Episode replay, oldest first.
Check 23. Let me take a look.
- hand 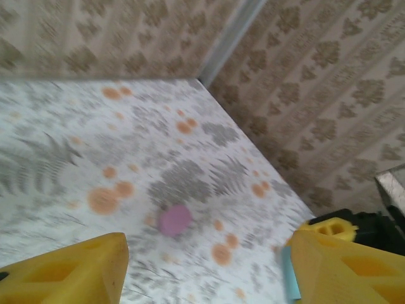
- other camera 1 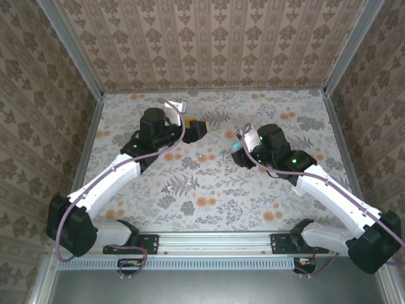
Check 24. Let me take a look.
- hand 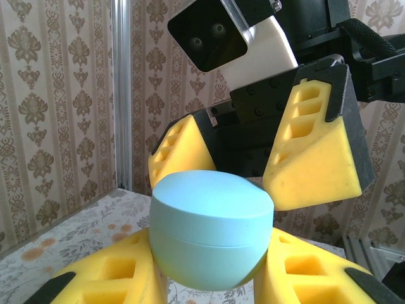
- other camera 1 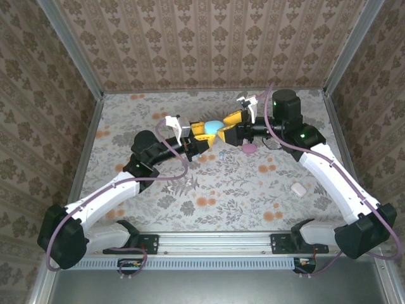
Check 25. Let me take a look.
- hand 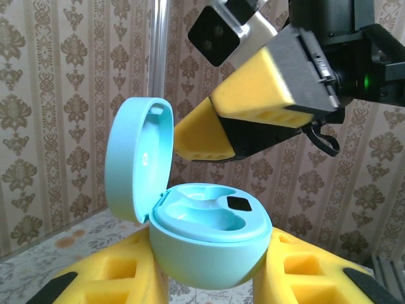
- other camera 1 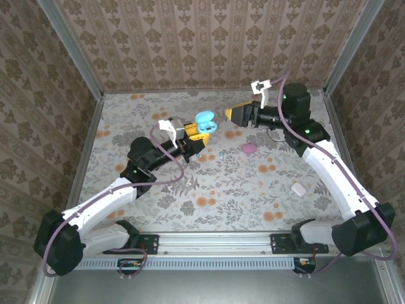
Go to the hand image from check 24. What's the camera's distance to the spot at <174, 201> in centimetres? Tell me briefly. Roughly 6.9 centimetres from the viewpoint.
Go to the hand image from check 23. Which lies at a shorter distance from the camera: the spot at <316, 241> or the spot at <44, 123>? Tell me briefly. Going with the spot at <316, 241>.
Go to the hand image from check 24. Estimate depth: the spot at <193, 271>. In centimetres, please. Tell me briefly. 6.5 centimetres or so.
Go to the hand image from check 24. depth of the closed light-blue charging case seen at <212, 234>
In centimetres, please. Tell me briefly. It's roughly 6.2 centimetres from the lens.
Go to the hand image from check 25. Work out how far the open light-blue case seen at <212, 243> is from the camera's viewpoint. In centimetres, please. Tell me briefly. Somewhere near 6.3 centimetres.
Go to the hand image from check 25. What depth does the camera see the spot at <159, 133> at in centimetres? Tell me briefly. Somewhere near 10.0 centimetres.
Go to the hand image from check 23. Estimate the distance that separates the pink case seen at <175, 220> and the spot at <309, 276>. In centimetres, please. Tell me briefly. About 33.9 centimetres, straight-line.
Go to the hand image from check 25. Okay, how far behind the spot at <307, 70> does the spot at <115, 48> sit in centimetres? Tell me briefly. The spot at <115, 48> sits 54.0 centimetres further back.
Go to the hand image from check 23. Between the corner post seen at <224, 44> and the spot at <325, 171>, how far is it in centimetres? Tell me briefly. roughly 48.6 centimetres
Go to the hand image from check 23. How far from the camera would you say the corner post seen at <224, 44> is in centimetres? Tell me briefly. Its depth is about 77.8 centimetres.
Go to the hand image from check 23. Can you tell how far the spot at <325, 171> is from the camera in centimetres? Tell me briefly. It's roughly 68.7 centimetres from the lens.
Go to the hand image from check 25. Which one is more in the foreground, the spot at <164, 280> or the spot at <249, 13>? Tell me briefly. The closer one is the spot at <164, 280>.
